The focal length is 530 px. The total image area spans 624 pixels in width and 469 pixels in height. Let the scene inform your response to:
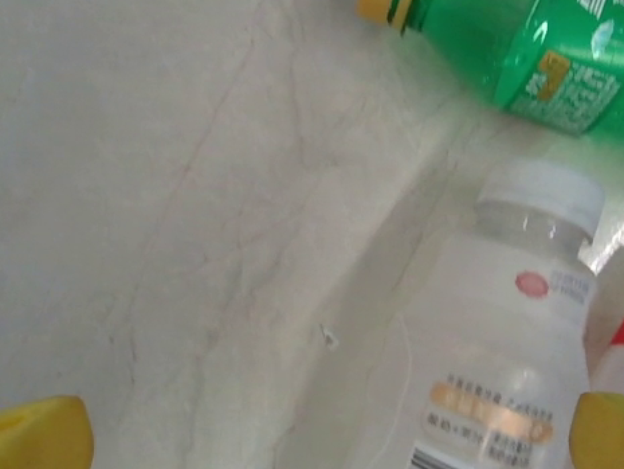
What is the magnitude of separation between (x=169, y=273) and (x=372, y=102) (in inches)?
4.31

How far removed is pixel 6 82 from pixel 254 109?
10.7 cm

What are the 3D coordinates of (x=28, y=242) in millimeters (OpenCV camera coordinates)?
(-117, 3, 219)

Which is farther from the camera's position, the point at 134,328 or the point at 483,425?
the point at 134,328

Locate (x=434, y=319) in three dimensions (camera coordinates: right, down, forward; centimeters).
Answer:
(3.7, 2.5, 15.9)

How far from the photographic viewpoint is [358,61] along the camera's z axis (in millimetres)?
221

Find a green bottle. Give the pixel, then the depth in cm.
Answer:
[575, 47], 16.1 cm

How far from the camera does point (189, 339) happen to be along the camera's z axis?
0.704 feet

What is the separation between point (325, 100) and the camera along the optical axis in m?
0.220

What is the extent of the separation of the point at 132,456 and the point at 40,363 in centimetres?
5.3

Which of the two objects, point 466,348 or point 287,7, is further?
point 287,7

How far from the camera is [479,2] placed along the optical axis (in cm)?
17.2

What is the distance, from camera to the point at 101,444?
0.212m

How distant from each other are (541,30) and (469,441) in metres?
0.127

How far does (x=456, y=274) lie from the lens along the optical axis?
0.164m

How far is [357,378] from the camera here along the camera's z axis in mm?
212

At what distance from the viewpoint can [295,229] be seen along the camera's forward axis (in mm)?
217
